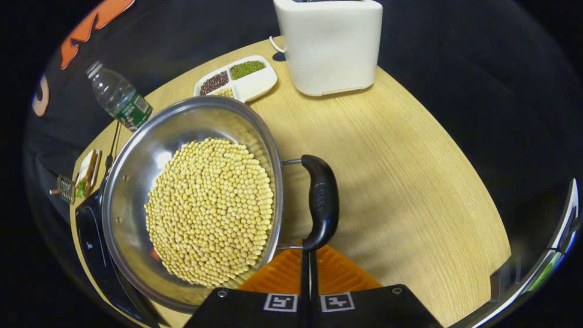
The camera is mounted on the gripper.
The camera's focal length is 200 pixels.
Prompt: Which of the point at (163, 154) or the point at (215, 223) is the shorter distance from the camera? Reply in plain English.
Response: The point at (163, 154) and the point at (215, 223) differ in depth, and the closer of them is the point at (215, 223).

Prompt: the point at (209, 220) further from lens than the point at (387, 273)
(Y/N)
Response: Y

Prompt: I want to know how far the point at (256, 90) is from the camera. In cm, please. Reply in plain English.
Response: The photo places the point at (256, 90) at a depth of 31.0 cm.

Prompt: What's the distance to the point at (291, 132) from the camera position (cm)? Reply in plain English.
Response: The camera sees the point at (291, 132) at a depth of 25.8 cm.

